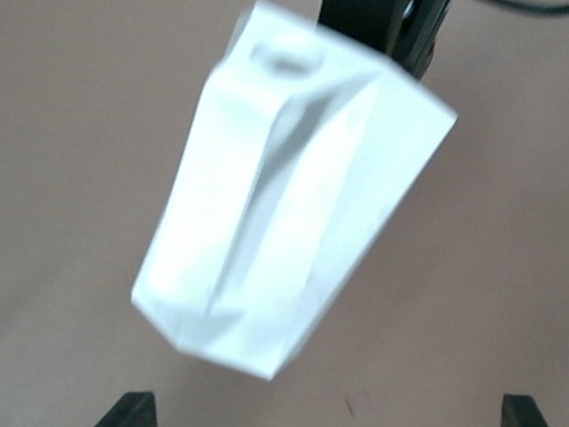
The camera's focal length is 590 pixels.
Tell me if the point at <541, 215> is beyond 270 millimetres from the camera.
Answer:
Yes.
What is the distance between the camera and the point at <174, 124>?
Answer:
605 millimetres.
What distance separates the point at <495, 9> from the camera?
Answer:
620 millimetres.
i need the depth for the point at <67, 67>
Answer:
604 millimetres.
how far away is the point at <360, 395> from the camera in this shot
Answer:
601 millimetres.
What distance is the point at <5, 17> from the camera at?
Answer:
604 millimetres.
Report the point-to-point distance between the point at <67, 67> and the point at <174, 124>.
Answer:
116 millimetres.
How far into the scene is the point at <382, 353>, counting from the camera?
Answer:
603 millimetres.
